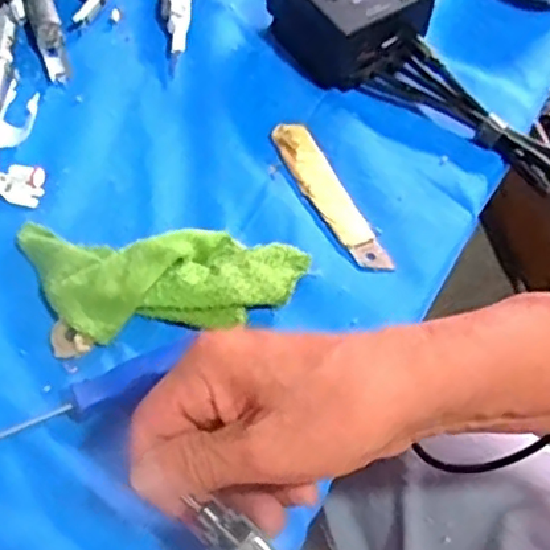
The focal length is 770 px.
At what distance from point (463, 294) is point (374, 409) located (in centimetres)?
84.8

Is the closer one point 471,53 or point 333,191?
point 333,191

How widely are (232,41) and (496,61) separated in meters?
0.171

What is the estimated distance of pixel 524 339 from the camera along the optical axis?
11.37 inches

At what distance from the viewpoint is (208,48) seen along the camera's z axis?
504 millimetres

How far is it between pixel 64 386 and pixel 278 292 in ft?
0.396

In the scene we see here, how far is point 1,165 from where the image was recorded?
17.66 inches

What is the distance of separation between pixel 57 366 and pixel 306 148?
0.193 m

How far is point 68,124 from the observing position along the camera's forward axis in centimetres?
46.8

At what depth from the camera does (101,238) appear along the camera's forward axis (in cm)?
43.0

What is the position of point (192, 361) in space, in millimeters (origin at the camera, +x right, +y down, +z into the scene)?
(-32, 34, 298)

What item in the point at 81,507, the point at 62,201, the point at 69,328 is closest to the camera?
the point at 81,507

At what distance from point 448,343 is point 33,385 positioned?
208mm

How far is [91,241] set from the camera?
42.9cm

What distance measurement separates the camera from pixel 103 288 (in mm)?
395

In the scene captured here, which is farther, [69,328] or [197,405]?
[69,328]

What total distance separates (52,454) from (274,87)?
265 millimetres

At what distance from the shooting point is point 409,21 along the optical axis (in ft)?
1.593

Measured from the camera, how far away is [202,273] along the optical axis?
40.4cm

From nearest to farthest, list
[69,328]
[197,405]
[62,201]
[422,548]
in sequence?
[197,405] < [69,328] < [62,201] < [422,548]

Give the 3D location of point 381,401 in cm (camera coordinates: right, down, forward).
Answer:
(3.9, 4.7, 28.3)

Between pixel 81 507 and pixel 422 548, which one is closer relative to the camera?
pixel 81 507

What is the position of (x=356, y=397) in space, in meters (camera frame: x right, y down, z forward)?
(0.030, 0.045, 0.282)
